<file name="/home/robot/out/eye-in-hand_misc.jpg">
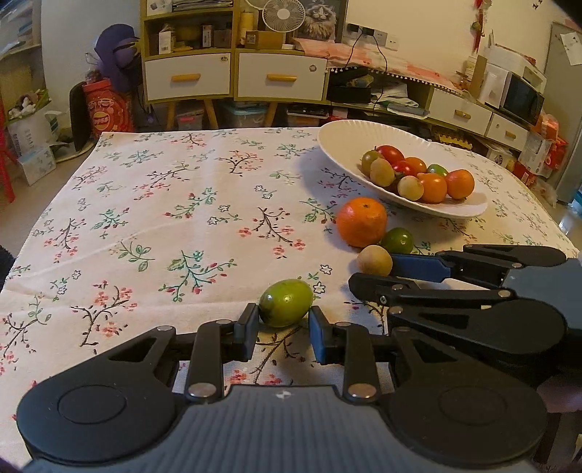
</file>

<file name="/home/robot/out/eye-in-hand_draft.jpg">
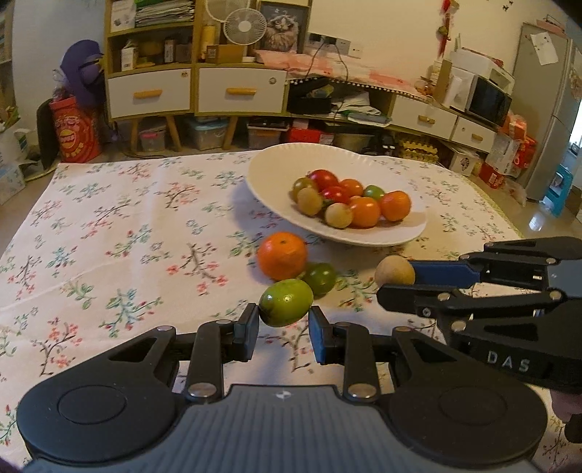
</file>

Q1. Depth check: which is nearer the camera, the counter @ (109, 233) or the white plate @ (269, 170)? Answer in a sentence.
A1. Of the counter @ (109, 233) and the white plate @ (269, 170), the camera is closer to the counter.

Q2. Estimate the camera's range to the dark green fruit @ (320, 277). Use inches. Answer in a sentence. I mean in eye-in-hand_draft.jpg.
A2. The depth of the dark green fruit @ (320, 277) is 8.6 inches.

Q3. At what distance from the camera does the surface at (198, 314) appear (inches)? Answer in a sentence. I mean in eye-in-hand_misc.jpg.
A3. In camera coordinates, the surface at (198, 314) has a depth of 6.6 inches.

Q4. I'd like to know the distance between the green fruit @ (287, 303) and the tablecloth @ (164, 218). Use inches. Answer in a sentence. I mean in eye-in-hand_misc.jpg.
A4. The vector from the green fruit @ (287, 303) to the tablecloth @ (164, 218) has a length of 5.7 inches.

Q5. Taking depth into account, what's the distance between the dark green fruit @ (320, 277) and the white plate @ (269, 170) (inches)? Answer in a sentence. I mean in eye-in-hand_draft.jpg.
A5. The estimated distance from the white plate @ (269, 170) to the dark green fruit @ (320, 277) is 6.0 inches.

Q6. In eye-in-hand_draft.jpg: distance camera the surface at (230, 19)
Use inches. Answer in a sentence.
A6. The z-distance from the camera to the surface at (230, 19) is 33.2 inches.

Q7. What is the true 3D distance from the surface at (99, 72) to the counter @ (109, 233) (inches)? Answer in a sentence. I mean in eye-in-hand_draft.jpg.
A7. The vector from the surface at (99, 72) to the counter @ (109, 233) has a length of 42.8 inches.

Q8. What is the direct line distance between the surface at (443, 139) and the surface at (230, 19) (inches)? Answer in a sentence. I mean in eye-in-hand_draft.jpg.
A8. The estimated distance from the surface at (230, 19) to the surface at (443, 139) is 51.6 inches.

